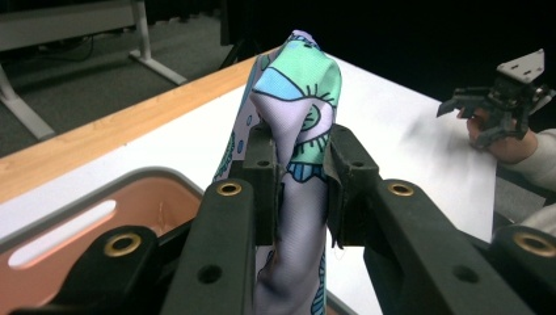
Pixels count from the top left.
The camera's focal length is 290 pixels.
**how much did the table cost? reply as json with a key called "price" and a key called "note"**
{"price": null, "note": "can't tell the price from a photo"}

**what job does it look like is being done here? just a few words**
picking up or handling fabric

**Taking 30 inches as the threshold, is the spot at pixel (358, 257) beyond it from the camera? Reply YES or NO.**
NO

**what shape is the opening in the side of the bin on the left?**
it's a long slot with rounded ends.

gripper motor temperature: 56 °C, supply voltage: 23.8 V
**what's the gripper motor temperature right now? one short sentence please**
the gripper motor is at 56 °c.

